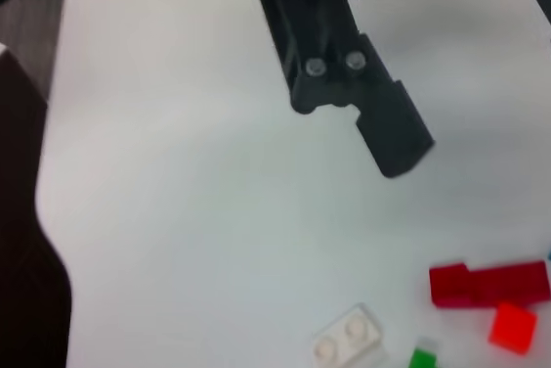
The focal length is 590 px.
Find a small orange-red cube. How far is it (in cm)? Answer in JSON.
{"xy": [515, 323], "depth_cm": 24.6}
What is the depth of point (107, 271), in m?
0.280
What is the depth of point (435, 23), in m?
0.335
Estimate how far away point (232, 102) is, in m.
0.322
